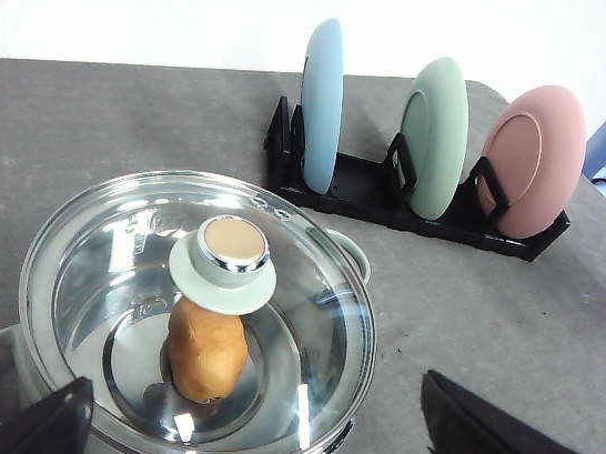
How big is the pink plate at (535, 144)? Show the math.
Actual size ~ 17.0 cm
Edge pixels: (525, 93), (550, 224)
Size in the image = sqrt((550 - 525)**2 + (224 - 93)**2) = 133 px
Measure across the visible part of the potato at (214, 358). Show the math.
Actual size ~ 6.1 cm
Edge pixels: (168, 342), (242, 369)
Size in the image = sqrt((242 - 168)**2 + (369 - 342)**2) = 79 px
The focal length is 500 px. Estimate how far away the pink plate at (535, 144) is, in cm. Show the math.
Depth = focal length * actual size / size in the image = 500 * 17.0 / 133 = 63.9 cm
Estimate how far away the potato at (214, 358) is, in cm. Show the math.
Depth = focal length * actual size / size in the image = 500 * 6.1 / 79 = 38.6 cm
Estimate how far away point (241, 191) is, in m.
0.42
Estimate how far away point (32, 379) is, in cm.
29.2
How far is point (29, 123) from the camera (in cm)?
61.5
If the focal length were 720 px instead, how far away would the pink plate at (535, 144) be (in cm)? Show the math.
Depth = focal length * actual size / size in the image = 720 * 17.0 / 133 = 92.0 cm
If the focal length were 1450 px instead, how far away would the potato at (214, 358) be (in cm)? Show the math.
Depth = focal length * actual size / size in the image = 1450 * 6.1 / 79 = 112.0 cm
